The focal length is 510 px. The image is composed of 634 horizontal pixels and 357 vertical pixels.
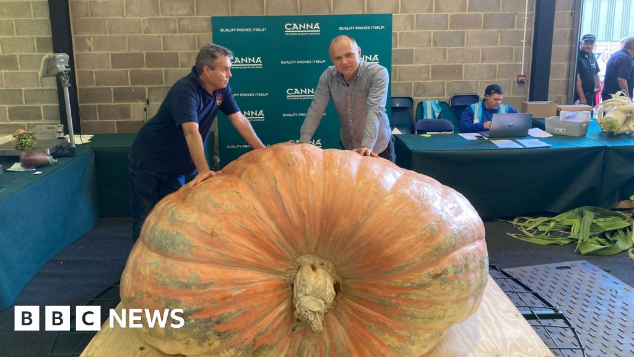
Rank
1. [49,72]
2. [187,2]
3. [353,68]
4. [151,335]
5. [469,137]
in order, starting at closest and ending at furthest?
[151,335], [353,68], [49,72], [469,137], [187,2]

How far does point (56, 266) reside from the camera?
11.0 feet

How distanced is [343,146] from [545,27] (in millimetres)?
3387

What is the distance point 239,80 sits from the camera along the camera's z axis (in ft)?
16.1

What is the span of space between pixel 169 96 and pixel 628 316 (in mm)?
2574

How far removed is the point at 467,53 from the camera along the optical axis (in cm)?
559

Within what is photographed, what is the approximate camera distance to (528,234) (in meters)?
3.83

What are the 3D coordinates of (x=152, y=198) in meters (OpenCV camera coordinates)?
(-0.94, 0.11, 2.89)

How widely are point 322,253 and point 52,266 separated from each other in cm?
277

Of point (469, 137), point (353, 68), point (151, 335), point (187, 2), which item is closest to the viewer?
point (151, 335)

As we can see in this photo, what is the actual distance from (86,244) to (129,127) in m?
2.09

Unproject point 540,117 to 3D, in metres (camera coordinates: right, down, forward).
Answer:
(2.26, -0.62, 5.12)

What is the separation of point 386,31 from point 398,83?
0.83m

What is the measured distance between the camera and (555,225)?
3941 millimetres

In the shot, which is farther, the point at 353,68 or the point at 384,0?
the point at 384,0

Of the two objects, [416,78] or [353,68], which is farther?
[416,78]

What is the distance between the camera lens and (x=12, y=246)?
2840mm

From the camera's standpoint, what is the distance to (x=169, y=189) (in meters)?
2.93

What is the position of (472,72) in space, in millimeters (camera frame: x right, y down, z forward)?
(1733, -1175, 5645)

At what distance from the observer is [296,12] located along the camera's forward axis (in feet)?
17.5

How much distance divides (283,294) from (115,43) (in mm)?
4919

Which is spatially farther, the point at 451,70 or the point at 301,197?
the point at 451,70

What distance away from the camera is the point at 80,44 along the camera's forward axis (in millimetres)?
5371
